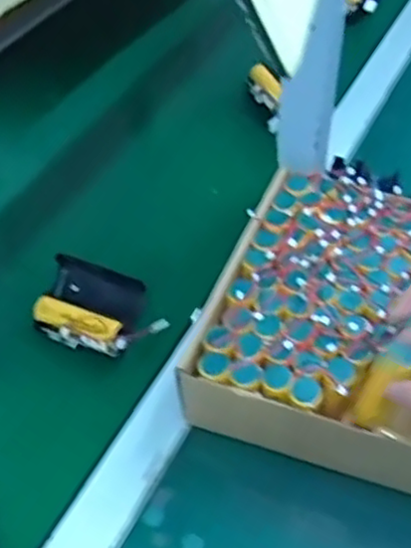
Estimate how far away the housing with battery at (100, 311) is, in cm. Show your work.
Opposite edges: (52, 283), (169, 327)
Real size ≈ 10.0 cm
Size in pixels = √((169 - 52)² + (327 - 283)²) = 125 px
Focal length ≈ 680 px
Distance = focal length · real size / size in pixels = 680 · 10.0 / 125 = 54.4 cm
